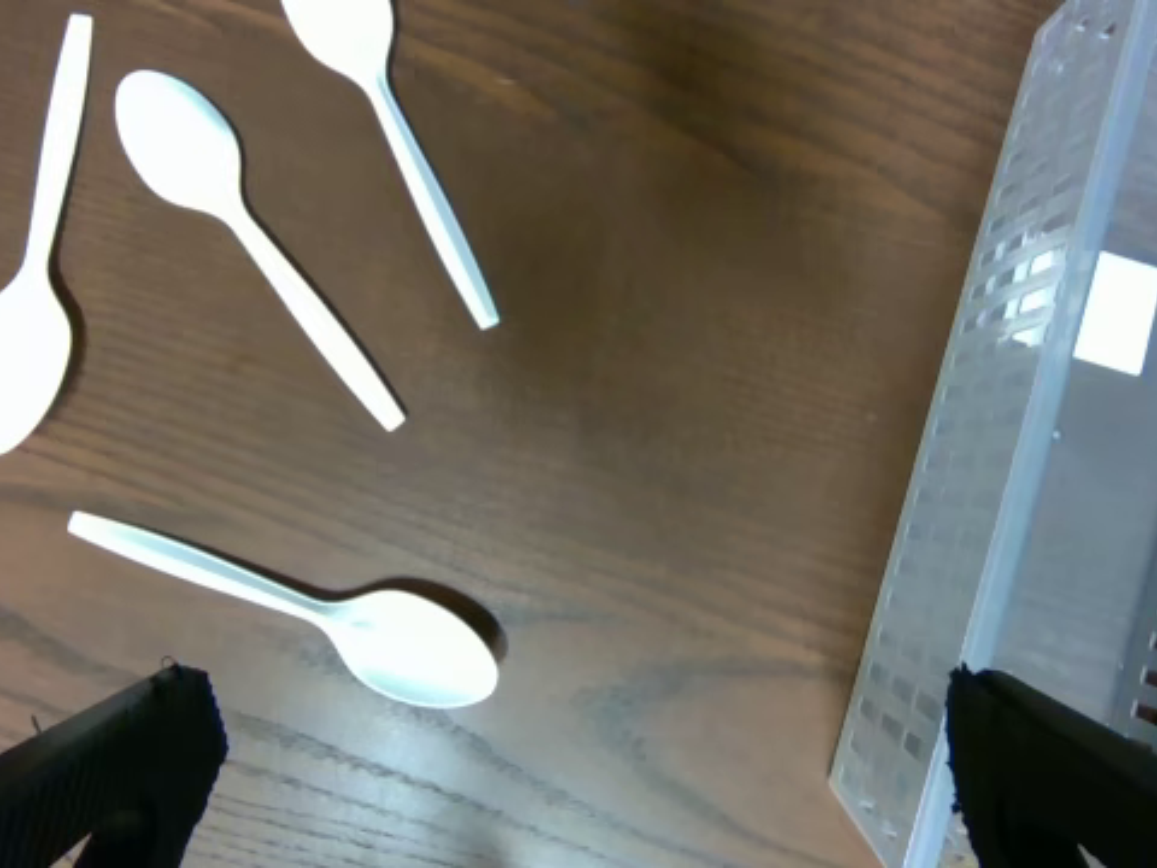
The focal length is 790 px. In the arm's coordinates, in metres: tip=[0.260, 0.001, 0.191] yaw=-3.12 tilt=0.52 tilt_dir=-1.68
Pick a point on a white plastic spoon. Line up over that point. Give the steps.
White plastic spoon: pixel (341, 49)
Where the gripper would land: (532, 555)
Offset right in the image ≈ -0.075 m
Offset up in the image ≈ 0.191 m
Image right, in the arm's axes = (cos(yaw), sin(yaw)) = (cos(-3.12), sin(-3.12)) = (-1.000, -0.022)
Image up, in the arm's axes = (-sin(yaw), cos(yaw)) = (0.022, -1.000)
Move = offset right · image right + offset up · image up = -0.075 · (-1.000, -0.022) + 0.191 · (0.022, -1.000) = (0.079, -0.189) m
Target = tip + move = (0.260, 0.001) + (0.079, -0.189) = (0.339, -0.188) m
Distance to move = √(0.079² + (-0.189)²) = 0.205 m
Lined up already (within 0.02 m)? 0.205 ≥ 0.02, so no
